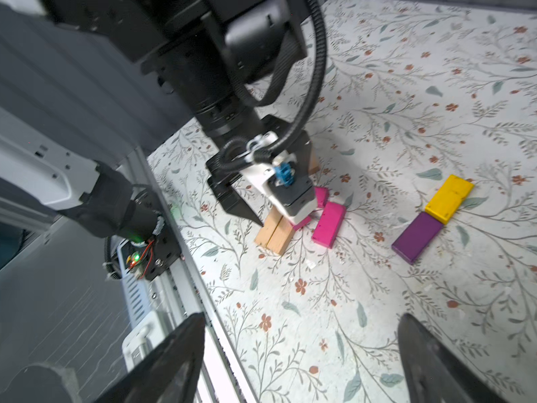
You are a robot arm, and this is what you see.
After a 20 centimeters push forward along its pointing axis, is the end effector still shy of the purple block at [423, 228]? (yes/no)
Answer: no
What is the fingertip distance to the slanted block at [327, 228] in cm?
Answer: 22.8 centimeters
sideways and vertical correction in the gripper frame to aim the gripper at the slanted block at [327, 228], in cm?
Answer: right 3.3 centimeters, then down 9.2 centimeters
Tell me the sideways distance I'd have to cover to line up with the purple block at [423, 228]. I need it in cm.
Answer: right 14.8 centimeters
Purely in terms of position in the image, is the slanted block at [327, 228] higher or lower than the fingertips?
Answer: higher
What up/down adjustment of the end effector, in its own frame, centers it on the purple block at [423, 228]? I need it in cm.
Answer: down 7.0 centimeters
